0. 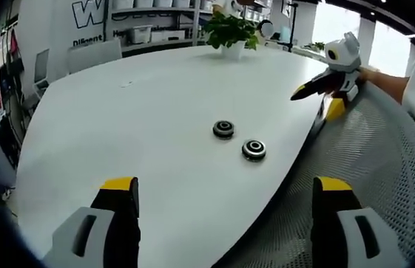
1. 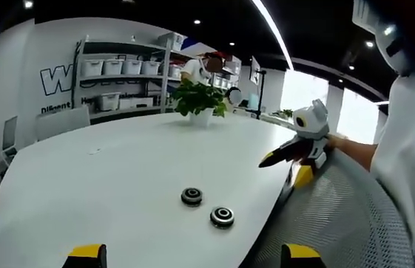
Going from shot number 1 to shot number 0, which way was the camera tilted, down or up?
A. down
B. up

A

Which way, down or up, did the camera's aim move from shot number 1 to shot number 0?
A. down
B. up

A

